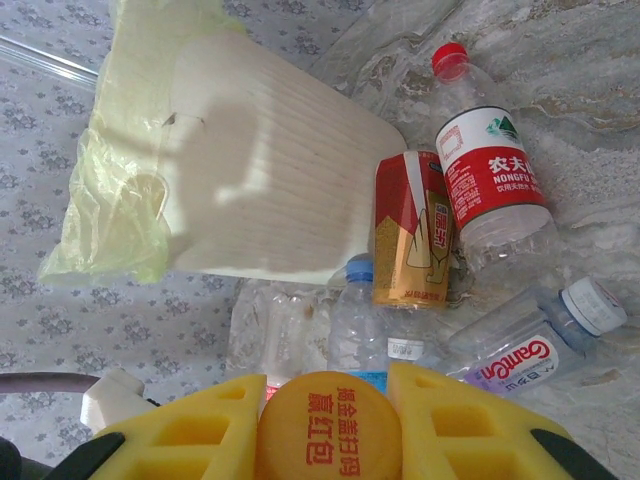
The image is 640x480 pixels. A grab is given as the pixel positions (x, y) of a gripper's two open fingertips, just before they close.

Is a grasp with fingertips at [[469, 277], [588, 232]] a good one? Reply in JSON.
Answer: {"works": false, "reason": "slips"}

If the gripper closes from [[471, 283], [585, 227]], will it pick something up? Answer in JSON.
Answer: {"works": false, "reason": "off_balance"}

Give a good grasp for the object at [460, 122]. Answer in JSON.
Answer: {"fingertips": [[451, 216], [558, 177]]}

